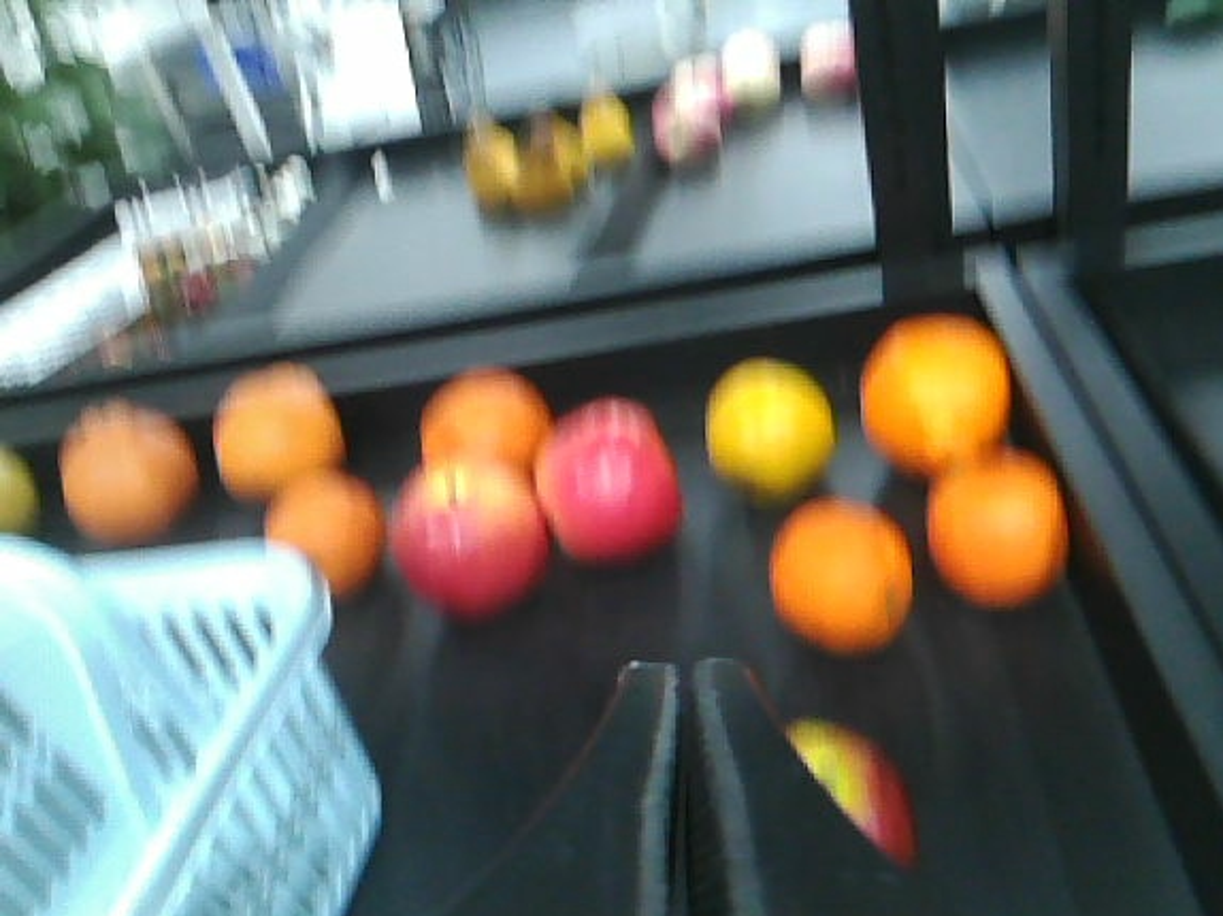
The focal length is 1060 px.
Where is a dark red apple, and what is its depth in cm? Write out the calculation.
Location: (608, 488)
Edges: (543, 509), (670, 458)
Size in pixels = sqrt((670 - 543)^2 + (509 - 458)^2) = 137 px
Physical size: about 8.3 cm
Distance = focal length * physical size / size in pixels = 1060 * 8.3 / 137 = 64.2 cm
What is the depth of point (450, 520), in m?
0.62
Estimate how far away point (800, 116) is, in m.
1.40
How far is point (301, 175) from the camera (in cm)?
154.6
